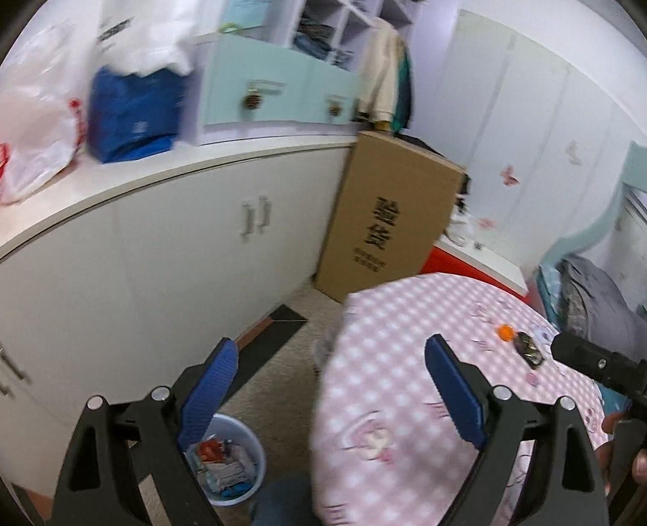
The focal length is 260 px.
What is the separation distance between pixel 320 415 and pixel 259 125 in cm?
73.3

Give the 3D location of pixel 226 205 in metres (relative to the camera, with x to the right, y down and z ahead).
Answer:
(-0.236, -0.141, 0.594)

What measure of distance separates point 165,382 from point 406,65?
167.7 centimetres

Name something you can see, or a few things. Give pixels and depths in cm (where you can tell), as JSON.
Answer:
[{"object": "pink checked cloth", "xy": [395, 392], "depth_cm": 23.5}, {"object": "pale blue bin", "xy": [250, 445], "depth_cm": 55.8}, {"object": "dark crumpled wrapper", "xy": [528, 349], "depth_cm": 30.1}, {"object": "blue bag", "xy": [130, 114]}, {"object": "tall cardboard box", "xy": [391, 224], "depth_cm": 102.8}]

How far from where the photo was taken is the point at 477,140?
1.233 m

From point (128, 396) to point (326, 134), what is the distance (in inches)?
45.40

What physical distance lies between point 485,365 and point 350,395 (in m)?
0.203

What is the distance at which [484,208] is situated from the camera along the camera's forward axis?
4.559ft

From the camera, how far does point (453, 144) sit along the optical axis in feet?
4.317

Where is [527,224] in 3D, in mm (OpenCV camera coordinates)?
(1287, -253, 1259)

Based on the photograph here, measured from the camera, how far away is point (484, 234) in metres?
1.454

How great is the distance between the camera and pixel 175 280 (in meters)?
0.549

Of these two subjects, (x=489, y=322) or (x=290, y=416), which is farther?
(x=290, y=416)

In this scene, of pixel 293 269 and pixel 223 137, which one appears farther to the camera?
pixel 293 269

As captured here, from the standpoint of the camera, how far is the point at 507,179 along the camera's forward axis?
1.232 m

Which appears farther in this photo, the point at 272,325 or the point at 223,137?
the point at 272,325

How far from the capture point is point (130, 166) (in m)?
0.392

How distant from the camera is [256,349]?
1017 mm
